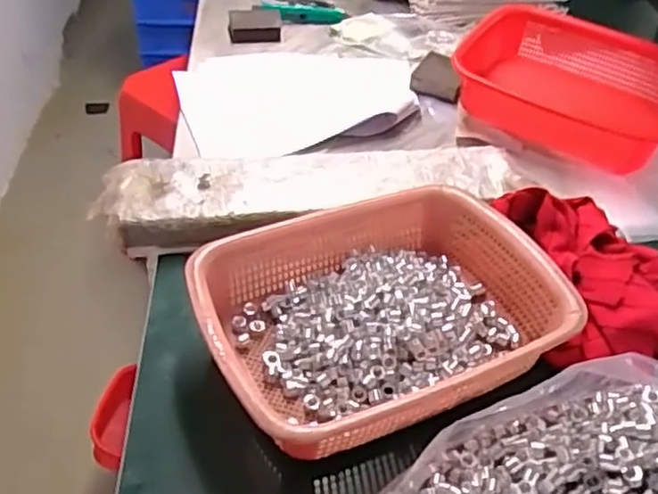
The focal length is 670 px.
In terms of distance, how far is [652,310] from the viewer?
58.2 cm

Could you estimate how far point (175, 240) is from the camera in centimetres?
67.0

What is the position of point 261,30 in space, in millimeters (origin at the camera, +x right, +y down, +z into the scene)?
(-102, -329, 1024)

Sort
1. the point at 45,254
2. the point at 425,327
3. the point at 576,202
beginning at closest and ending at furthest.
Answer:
the point at 425,327 < the point at 576,202 < the point at 45,254

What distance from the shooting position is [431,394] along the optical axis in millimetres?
475

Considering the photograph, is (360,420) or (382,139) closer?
(360,420)

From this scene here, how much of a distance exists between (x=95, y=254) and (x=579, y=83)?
1.295 m

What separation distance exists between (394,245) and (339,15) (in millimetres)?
549

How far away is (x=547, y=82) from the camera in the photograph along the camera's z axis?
93.5 centimetres

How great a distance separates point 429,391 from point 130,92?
1077mm

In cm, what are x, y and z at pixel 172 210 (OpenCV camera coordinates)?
(-15.5, -3.6, 66.5)

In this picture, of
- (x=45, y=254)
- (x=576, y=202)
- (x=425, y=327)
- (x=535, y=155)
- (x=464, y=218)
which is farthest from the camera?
(x=45, y=254)

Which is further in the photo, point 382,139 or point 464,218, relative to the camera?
point 382,139

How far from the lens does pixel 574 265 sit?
0.636 m

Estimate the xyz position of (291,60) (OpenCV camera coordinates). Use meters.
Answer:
(-0.056, -0.282, 1.015)

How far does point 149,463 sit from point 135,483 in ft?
0.061

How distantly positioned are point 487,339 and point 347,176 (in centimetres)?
24.6

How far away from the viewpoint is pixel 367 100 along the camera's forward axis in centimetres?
106.8

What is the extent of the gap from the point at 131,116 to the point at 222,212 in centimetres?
80.5

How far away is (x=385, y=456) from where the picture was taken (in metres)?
0.529

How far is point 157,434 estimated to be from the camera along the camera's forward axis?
0.524m

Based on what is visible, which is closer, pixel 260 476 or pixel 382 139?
pixel 260 476

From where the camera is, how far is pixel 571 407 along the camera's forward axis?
51.7cm
